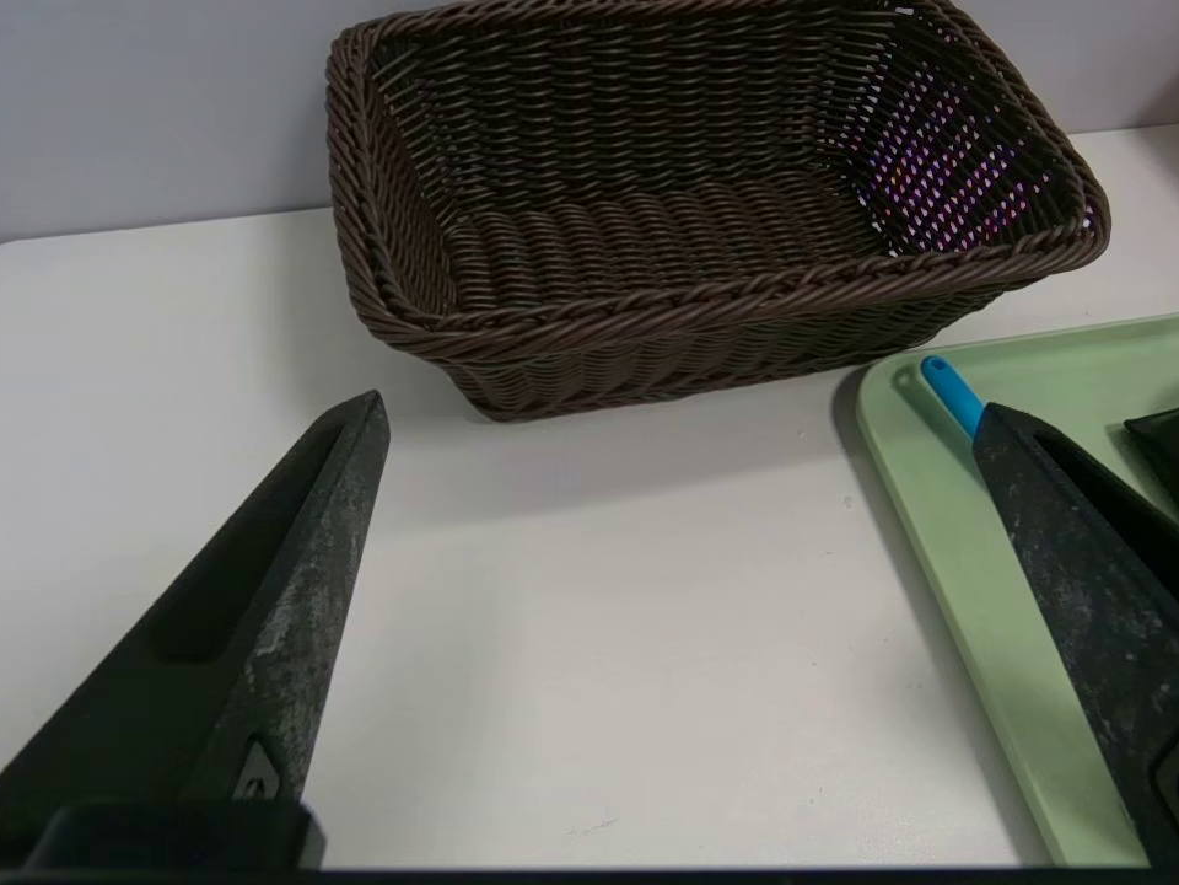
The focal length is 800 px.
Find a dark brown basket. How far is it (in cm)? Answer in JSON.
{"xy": [694, 209], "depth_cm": 43.2}
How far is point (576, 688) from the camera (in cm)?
29.9
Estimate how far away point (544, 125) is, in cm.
40.4
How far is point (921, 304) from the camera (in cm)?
31.9
